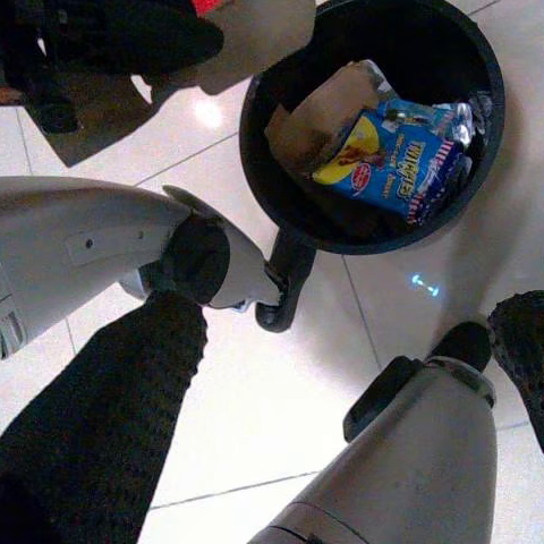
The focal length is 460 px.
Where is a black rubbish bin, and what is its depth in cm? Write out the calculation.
Pixel: (397, 28)
Edges: (240, 126), (502, 126)
Size in pixels = 502 - 240 = 262 px
Real size ≈ 26.3 cm
Depth = focal length · real size / size in pixels = 460 · 26.3 / 262 = 46.2 cm
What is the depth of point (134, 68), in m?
0.23
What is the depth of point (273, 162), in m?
0.53
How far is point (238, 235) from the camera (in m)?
0.46
